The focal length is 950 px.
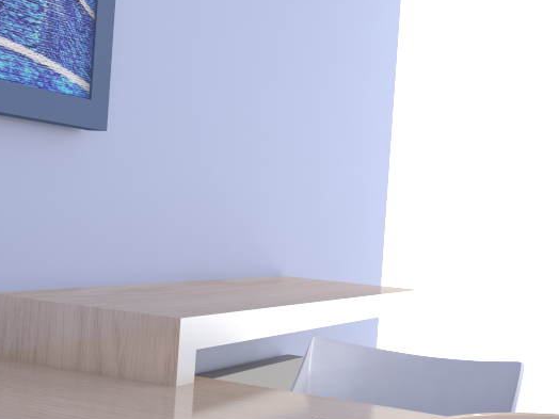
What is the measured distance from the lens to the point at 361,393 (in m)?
1.92

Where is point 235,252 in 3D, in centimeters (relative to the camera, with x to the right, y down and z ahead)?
(-13, 12, 276)

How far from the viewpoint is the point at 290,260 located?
3085 mm

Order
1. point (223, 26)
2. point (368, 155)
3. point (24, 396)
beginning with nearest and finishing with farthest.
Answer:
1. point (24, 396)
2. point (223, 26)
3. point (368, 155)

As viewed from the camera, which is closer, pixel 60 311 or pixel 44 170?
pixel 60 311

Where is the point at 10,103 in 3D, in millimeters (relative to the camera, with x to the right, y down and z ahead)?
(-515, -202, 1820)

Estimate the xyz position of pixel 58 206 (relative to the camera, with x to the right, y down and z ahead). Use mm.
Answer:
(-481, -7, 2066)

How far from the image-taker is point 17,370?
5.69ft

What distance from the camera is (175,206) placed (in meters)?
2.47

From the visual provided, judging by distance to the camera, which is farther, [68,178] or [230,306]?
[68,178]

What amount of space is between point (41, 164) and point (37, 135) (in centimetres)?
6

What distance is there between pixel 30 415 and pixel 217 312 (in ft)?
1.64

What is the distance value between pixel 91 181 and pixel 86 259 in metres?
0.18

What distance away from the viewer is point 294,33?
3018 mm

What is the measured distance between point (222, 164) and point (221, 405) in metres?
1.21

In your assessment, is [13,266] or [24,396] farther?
[13,266]

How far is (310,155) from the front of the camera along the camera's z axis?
318 cm

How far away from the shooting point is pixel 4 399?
4.86 ft

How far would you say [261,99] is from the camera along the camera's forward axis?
285 cm

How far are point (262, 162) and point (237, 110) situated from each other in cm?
22

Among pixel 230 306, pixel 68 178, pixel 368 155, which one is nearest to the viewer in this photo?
pixel 230 306

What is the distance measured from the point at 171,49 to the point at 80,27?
44cm

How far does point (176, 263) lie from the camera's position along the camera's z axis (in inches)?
98.1
